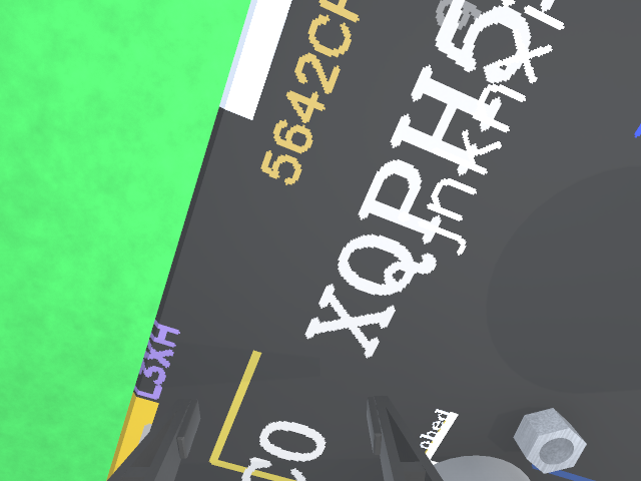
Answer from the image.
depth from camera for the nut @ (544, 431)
14.2cm

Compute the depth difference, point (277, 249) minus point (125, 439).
-2.3cm

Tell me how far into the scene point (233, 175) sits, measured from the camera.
11.8cm

